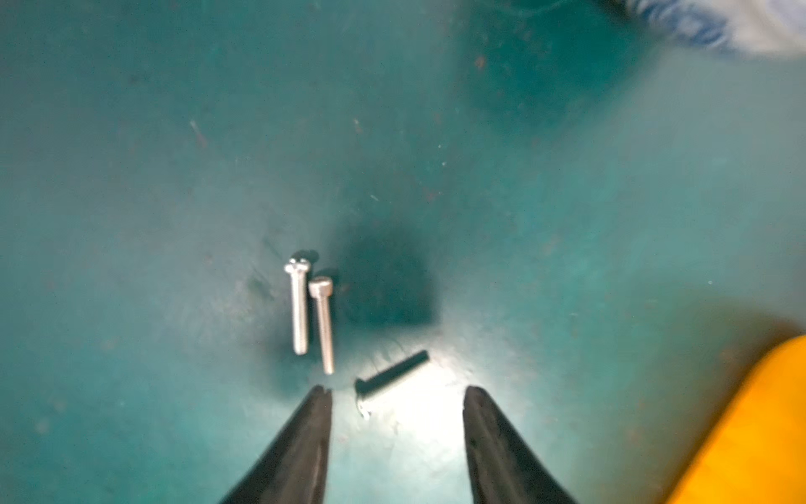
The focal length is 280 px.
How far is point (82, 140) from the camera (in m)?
0.09
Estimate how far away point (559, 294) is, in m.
0.12
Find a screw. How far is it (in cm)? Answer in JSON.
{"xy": [320, 287], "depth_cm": 10.2}
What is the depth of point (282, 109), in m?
0.10
